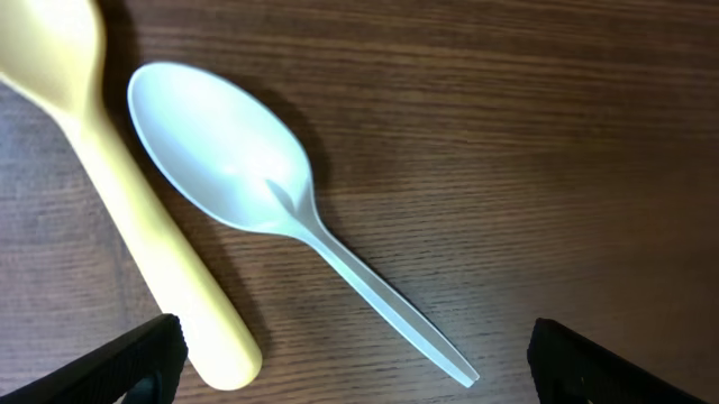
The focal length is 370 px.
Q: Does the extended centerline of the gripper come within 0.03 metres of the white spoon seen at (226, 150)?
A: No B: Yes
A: A
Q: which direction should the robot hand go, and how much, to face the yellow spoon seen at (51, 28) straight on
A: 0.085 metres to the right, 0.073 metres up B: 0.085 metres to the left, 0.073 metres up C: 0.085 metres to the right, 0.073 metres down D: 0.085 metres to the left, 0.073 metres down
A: B
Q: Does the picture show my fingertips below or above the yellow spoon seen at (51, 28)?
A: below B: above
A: A
